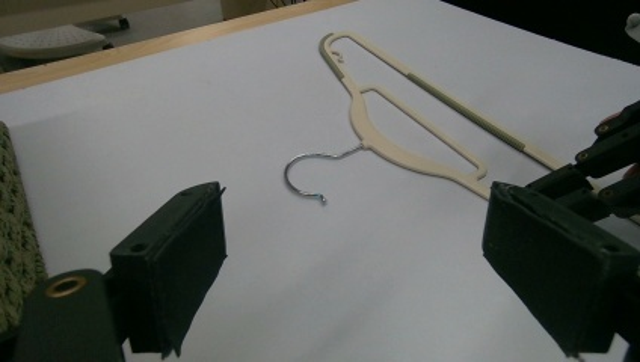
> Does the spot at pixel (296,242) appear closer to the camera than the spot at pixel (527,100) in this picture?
yes
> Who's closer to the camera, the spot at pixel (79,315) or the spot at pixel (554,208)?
spot at pixel (79,315)
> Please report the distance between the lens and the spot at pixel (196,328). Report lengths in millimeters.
174
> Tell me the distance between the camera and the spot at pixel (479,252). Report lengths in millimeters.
213
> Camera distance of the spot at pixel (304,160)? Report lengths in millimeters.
268
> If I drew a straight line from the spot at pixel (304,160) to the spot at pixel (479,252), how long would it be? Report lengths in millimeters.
144
